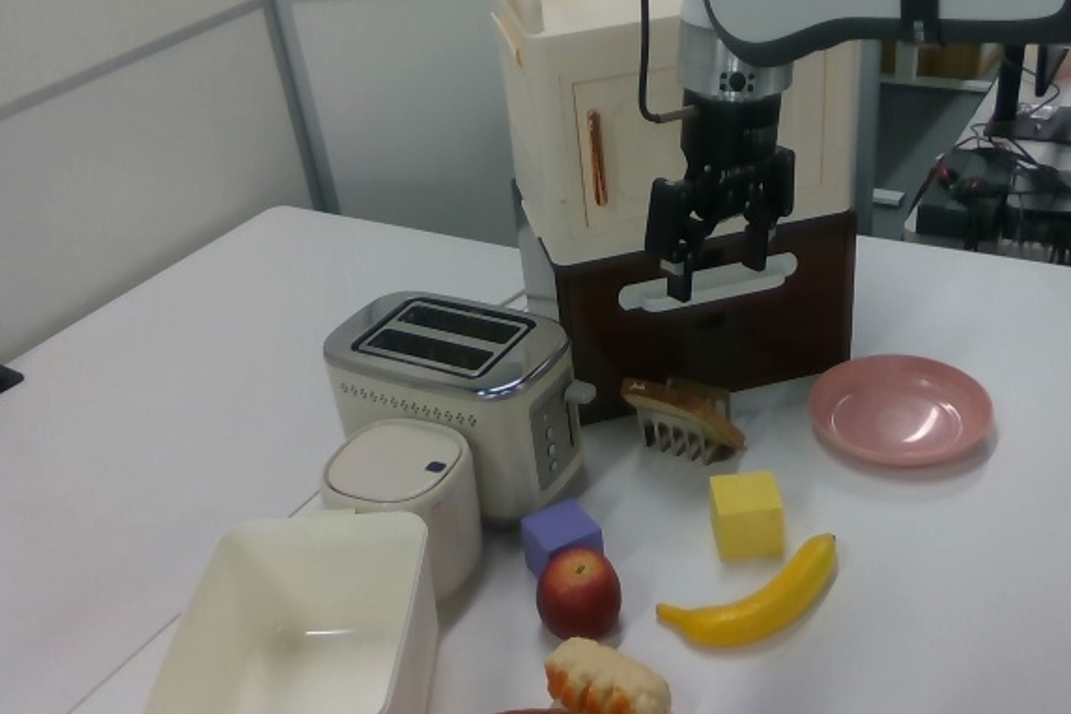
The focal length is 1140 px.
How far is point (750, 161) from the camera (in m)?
0.87
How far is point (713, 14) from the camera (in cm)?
71.6
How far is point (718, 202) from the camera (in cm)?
89.1
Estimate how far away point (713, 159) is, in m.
0.87
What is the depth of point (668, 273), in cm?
91.7
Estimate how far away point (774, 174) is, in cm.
94.5
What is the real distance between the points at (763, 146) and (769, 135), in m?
0.01
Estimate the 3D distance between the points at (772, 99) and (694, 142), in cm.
6.8
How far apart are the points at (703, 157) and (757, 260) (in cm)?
13.7
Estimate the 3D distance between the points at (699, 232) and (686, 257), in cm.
2.2
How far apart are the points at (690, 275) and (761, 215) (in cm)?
8.5
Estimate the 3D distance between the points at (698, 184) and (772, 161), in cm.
9.1
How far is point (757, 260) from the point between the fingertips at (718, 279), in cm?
4.3
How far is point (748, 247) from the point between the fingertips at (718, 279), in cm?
4.5
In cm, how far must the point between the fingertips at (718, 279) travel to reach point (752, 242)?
4.8
